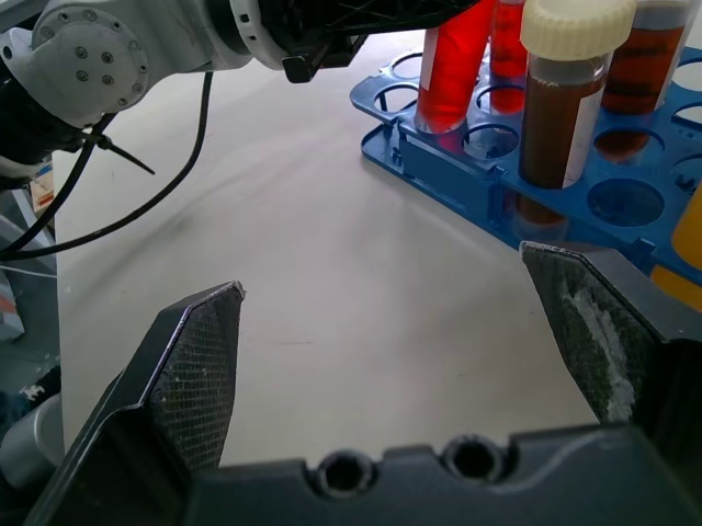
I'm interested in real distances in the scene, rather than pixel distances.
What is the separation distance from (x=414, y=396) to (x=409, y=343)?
27 mm

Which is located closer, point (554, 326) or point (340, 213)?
point (554, 326)

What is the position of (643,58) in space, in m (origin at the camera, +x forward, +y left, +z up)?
(0.184, -0.127, 0.088)

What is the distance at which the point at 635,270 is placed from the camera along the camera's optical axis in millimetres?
72

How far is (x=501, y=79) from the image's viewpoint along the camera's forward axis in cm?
24.8

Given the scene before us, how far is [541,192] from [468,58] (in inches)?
2.92

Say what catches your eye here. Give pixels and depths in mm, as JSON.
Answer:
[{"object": "blue rack", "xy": [570, 197], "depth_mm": 188}]

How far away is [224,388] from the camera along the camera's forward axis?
0.283 ft

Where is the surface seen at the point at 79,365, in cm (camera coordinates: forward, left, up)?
(24.0, 14.9, -5.7)

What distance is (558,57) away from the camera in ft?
0.479

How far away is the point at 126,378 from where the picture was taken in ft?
0.213

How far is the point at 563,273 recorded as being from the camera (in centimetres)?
8.4

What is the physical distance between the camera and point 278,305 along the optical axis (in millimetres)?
240

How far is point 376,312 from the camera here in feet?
0.751

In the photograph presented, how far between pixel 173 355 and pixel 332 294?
0.172 meters

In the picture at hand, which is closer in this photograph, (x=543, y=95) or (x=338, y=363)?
(x=543, y=95)

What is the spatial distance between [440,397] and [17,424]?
1.349 feet

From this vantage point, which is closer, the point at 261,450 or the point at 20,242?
the point at 261,450
